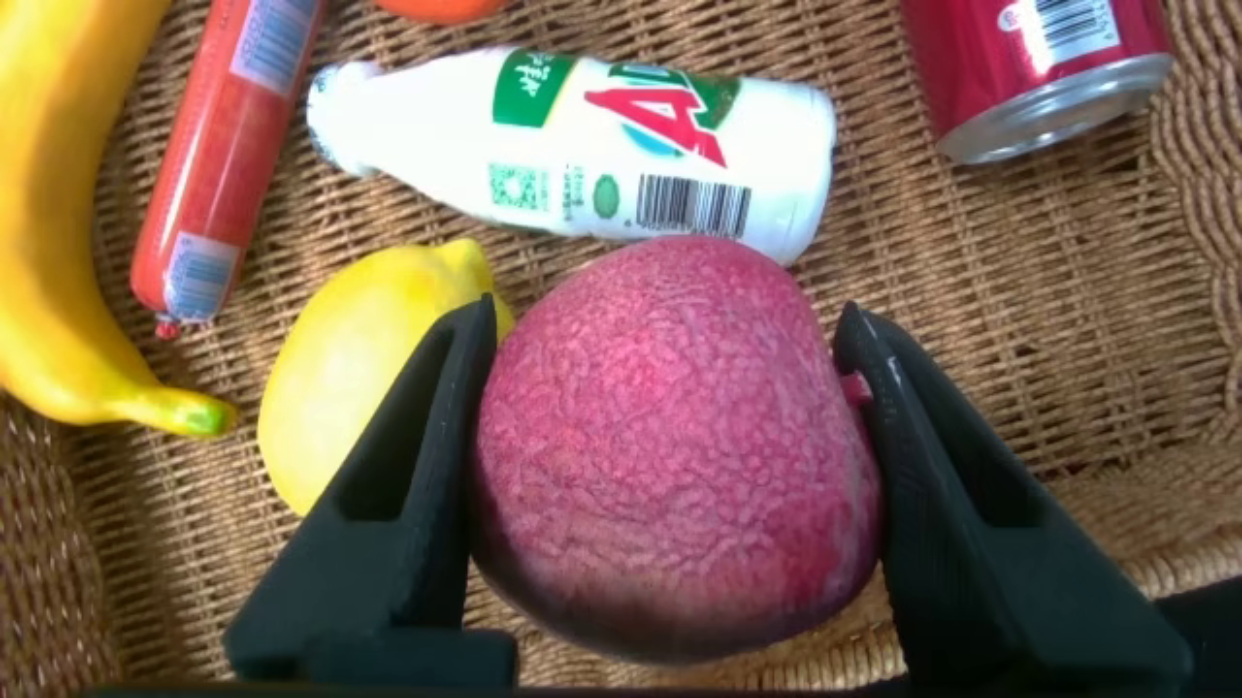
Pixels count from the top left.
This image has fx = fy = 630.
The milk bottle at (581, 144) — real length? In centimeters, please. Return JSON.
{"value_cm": 14.7}
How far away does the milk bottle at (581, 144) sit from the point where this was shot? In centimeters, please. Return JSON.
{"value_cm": 16.2}
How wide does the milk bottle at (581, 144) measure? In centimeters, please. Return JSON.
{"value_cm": 4.7}
